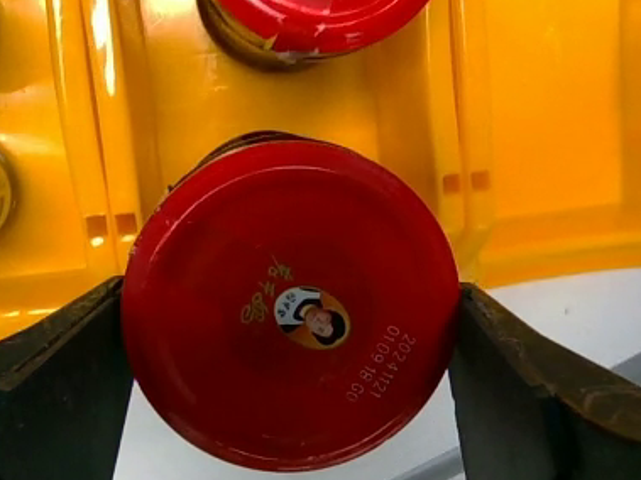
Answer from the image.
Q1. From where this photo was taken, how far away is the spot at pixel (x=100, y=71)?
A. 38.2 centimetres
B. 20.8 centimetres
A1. B.

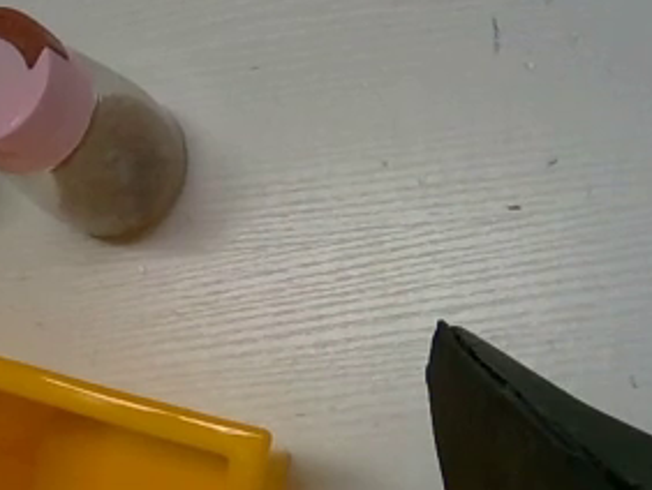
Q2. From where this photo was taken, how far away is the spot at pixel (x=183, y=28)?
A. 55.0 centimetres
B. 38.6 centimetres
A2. B.

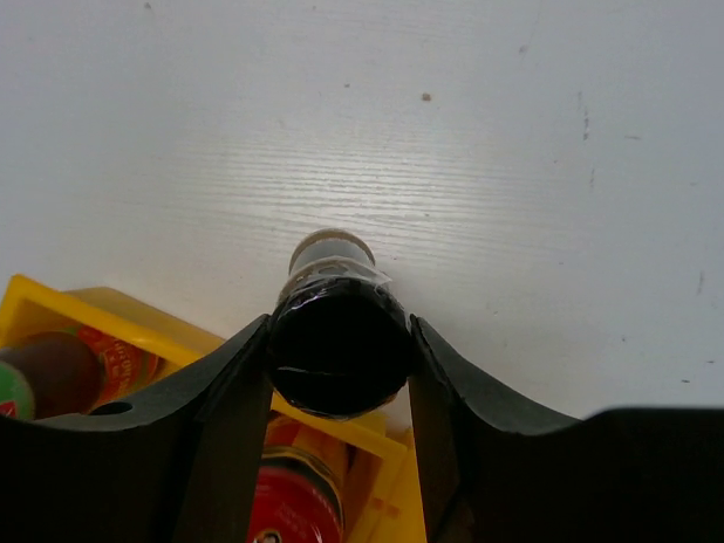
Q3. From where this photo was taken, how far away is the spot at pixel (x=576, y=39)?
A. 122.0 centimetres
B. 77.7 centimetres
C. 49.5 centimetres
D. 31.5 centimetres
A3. D.

